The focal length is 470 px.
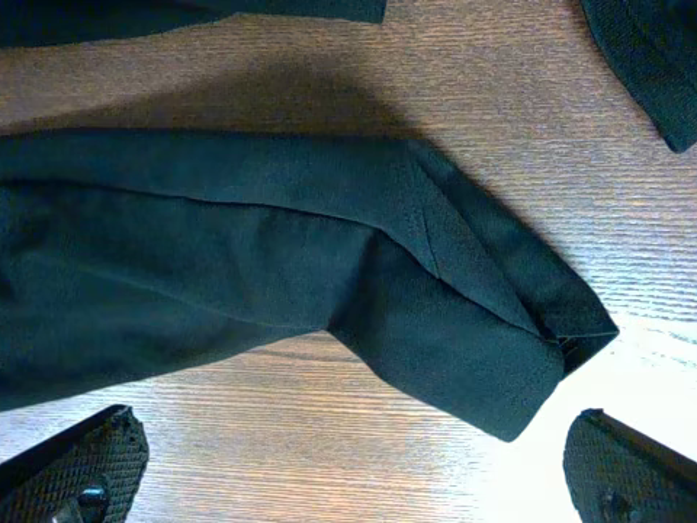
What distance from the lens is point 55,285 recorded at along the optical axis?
21.8cm

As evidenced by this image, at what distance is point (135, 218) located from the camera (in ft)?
0.678

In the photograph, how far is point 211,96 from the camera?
194 mm

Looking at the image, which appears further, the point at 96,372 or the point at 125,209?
the point at 96,372

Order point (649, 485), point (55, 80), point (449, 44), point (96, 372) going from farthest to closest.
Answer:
point (96, 372) → point (55, 80) → point (449, 44) → point (649, 485)

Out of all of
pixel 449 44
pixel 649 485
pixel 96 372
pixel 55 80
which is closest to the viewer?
pixel 649 485

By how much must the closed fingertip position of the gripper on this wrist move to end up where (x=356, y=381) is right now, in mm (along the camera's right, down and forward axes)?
(3, 22, 129)

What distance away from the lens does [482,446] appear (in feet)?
0.740

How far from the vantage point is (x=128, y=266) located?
207 mm

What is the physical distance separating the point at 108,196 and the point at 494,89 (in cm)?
16.8

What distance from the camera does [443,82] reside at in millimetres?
182

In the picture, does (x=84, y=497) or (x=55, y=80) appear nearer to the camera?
(x=84, y=497)

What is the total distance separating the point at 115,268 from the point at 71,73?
0.276 feet

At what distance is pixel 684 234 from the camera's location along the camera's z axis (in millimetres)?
186

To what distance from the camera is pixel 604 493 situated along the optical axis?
0.082 meters

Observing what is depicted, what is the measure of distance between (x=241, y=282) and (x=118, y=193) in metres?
0.067

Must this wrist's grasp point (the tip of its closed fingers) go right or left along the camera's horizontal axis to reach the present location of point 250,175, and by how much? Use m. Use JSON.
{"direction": "left", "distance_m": 0.041}

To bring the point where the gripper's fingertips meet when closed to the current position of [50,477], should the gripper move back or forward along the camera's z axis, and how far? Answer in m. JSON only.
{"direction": "back", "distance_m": 0.026}

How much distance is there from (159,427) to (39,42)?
7.33 inches

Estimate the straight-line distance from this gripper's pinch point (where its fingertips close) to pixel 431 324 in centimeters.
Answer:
10.0

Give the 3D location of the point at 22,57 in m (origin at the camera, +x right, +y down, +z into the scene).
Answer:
(-0.138, -0.087, 0.199)

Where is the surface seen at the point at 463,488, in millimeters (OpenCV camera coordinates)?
(58, 113, 233)

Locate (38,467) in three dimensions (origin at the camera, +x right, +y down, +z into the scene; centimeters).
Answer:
(-4.4, 2.9, 6.7)

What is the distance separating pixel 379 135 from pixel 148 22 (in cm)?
10.2

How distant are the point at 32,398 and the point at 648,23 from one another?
1.040 feet

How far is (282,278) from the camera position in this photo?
20.1 cm

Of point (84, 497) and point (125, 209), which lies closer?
point (84, 497)
